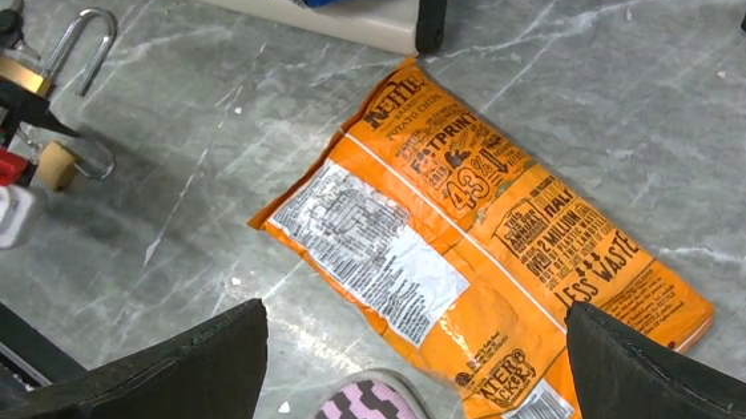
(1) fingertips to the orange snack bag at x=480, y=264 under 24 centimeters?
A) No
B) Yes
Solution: B
